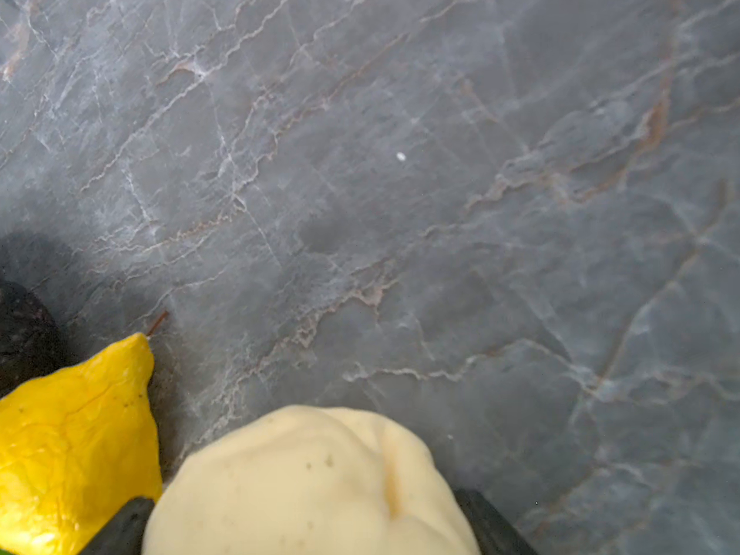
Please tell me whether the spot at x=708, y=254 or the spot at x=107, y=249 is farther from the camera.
The spot at x=107, y=249.
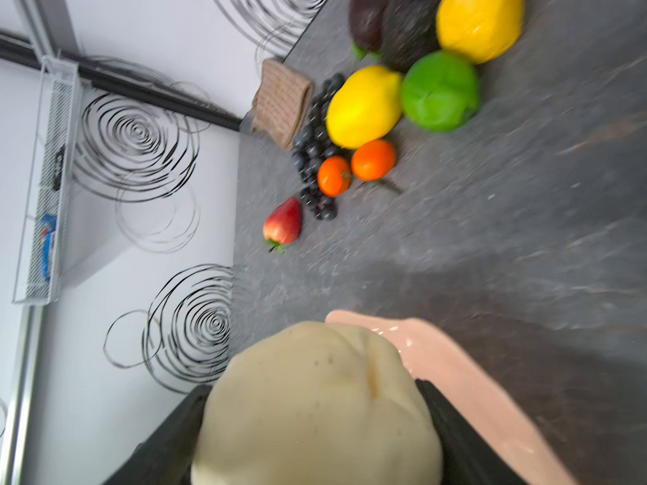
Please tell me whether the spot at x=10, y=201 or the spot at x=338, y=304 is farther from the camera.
The spot at x=10, y=201.
